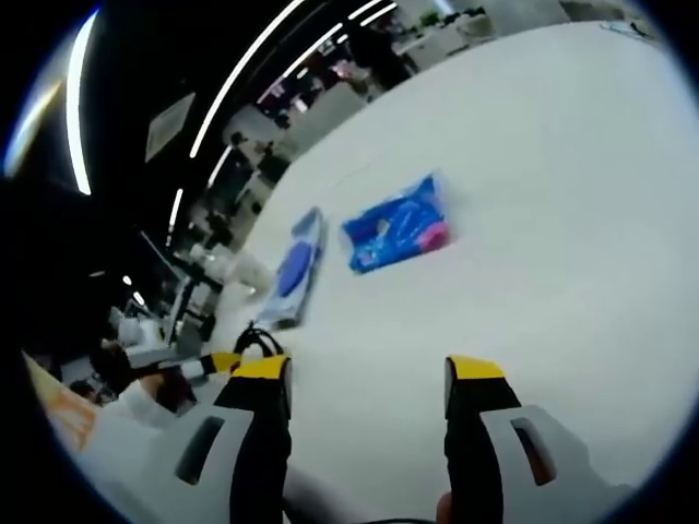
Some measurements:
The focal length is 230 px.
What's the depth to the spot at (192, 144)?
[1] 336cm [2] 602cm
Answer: 1
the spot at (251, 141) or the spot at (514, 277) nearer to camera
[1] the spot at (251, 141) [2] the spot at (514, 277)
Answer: 2
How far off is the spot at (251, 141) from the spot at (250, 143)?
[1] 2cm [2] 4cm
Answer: 2
